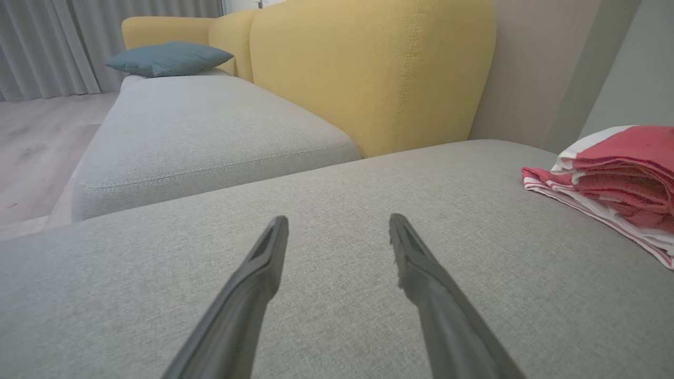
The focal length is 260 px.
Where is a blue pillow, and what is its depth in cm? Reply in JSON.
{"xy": [176, 58], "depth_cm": 124.9}
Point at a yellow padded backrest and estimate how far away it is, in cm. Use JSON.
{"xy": [380, 62], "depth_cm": 55.1}
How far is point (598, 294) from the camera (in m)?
0.187
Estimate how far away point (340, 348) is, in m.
0.146
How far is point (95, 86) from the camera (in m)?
2.576
